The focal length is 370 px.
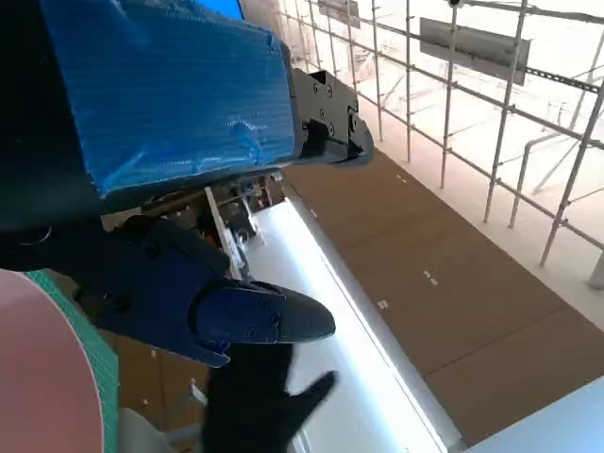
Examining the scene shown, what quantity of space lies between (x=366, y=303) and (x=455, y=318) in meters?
0.505

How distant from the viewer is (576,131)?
7.134 ft

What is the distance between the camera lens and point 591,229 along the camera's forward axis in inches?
86.59

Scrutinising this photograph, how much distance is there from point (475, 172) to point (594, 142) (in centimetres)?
90.8

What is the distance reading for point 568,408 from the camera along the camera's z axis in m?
0.915

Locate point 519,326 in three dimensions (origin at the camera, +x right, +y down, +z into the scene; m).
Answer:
(1.040, 0.463, 1.746)

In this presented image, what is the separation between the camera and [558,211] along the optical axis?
7.660 ft

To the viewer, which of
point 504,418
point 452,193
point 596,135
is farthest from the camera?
point 452,193

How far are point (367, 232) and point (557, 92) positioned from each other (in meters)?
1.428

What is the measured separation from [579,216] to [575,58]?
3.024 ft

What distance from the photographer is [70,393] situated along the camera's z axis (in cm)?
31.9

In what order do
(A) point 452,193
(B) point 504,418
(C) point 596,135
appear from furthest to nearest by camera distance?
(A) point 452,193 → (C) point 596,135 → (B) point 504,418

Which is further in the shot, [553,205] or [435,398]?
[553,205]

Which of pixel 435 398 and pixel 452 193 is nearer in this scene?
pixel 435 398

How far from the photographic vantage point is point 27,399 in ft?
0.997

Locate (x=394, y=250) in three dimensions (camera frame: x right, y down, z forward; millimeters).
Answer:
(596, 138, 2347)

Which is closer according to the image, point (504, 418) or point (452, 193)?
point (504, 418)

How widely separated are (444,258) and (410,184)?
0.790 m

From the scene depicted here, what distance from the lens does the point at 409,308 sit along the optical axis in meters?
2.010

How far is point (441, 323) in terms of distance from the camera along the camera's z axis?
188.4 centimetres

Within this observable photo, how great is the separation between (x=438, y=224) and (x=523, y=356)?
96.8 cm

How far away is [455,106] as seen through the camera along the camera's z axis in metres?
3.016

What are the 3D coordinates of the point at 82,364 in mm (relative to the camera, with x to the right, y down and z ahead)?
(-198, 123, 332)
